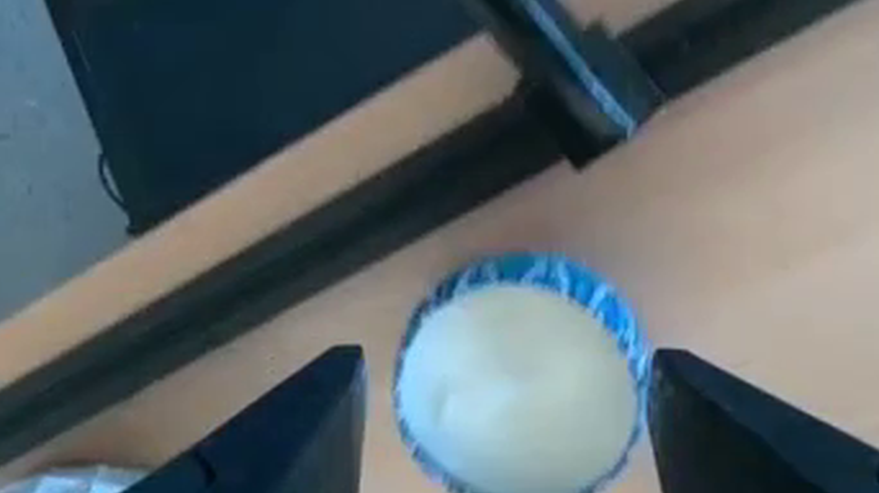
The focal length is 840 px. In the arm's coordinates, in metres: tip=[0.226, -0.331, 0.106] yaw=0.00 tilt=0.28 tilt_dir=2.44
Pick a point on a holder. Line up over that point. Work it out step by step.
Holder: pixel (517, 394)
Spot straight below the gripper: (568, 253)
Offset right in the image ≈ -0.010 m
Offset up in the image ≈ -0.033 m
Image right, in the arm's axes = (cos(yaw), sin(yaw)) = (cos(0.00), sin(0.00)) = (1.000, 0.000)
Image up, in the arm's axes = (-sin(yaw), cos(yaw)) = (0.000, 1.000)
Move = offset right × image right + offset up × image up = -0.010 × (1.000, 0.000) + (-0.033) × (0.000, 1.000) = (-0.010, -0.033) m
Target = tip + move = (0.226, -0.331) + (-0.010, -0.033) = (0.216, -0.364) m
Distance to move = √((-0.010)² + (-0.033)²) = 0.034 m
Lined up already (within 0.02 m)? 0.034 ≥ 0.02, so no
